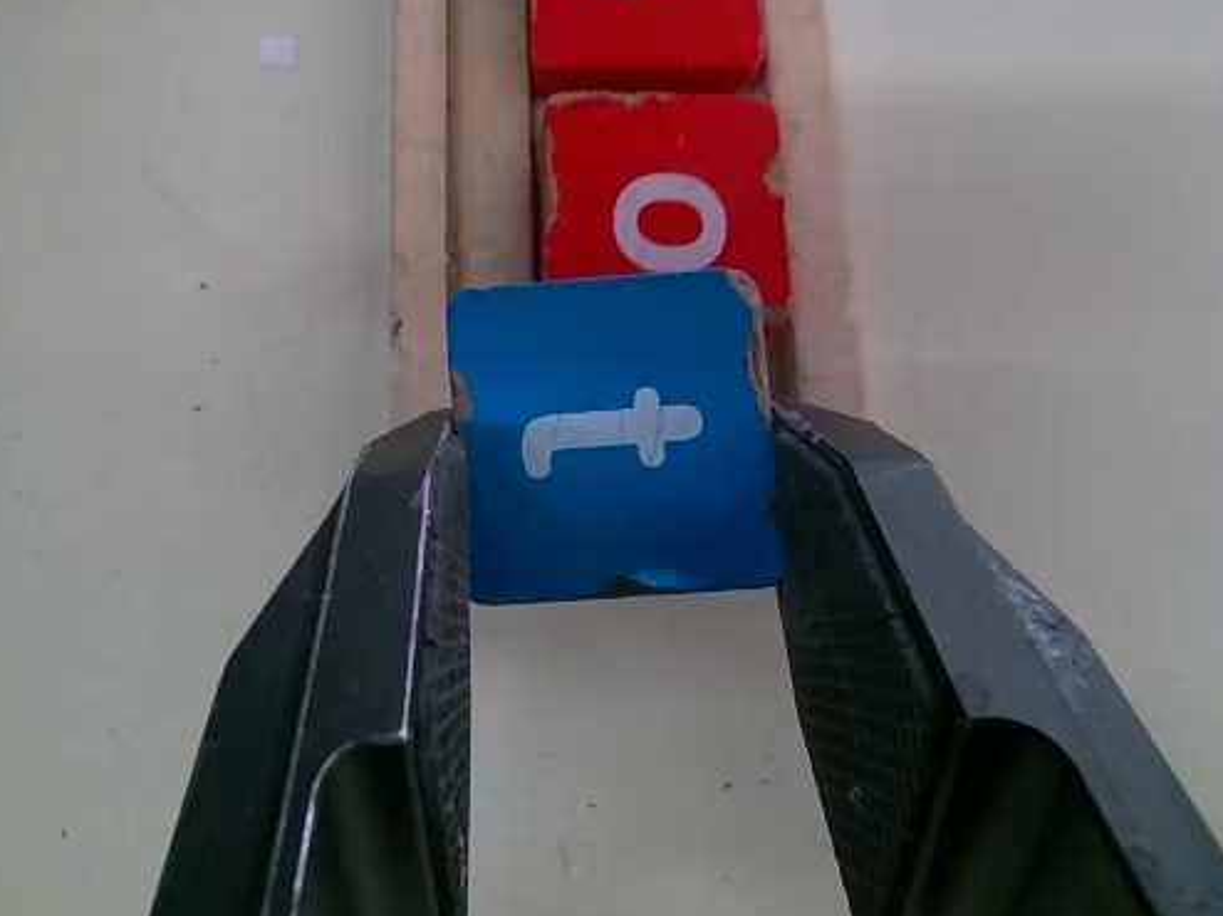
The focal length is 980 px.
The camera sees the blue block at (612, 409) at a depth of 0.09 m.
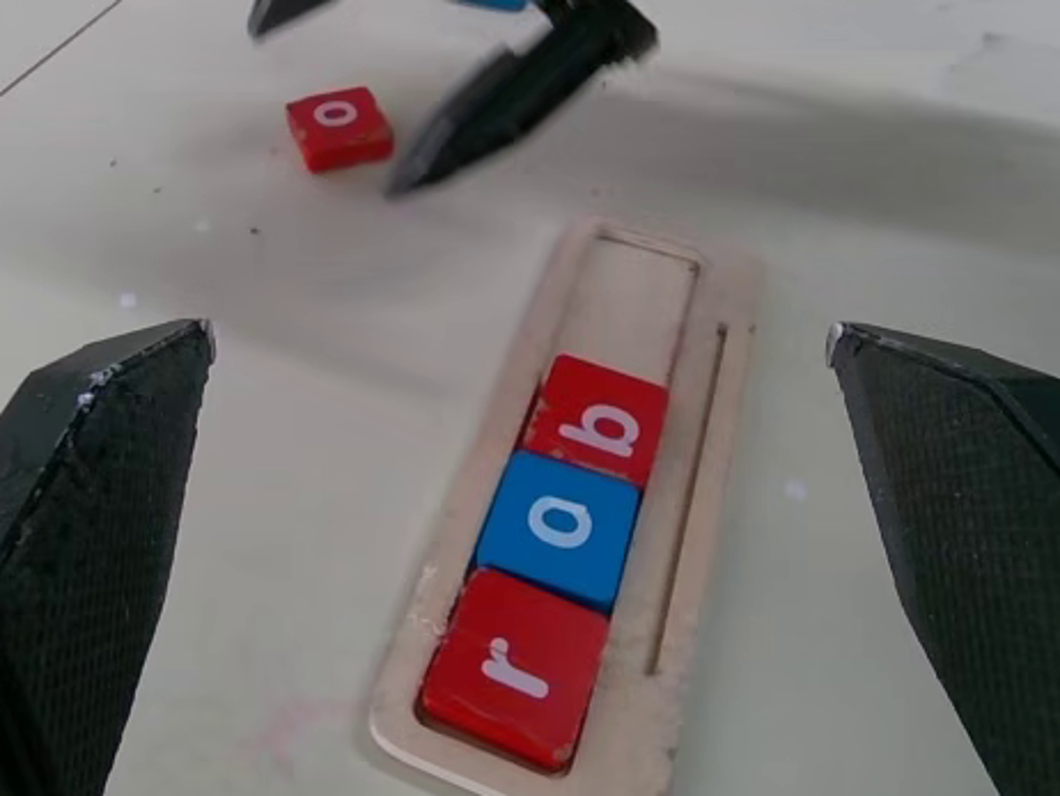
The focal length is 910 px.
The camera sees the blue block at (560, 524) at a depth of 0.20 m.
